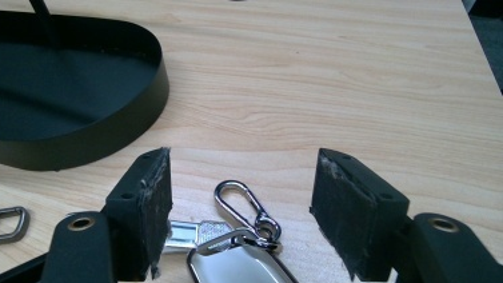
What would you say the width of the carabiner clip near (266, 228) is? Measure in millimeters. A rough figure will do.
16 millimeters.

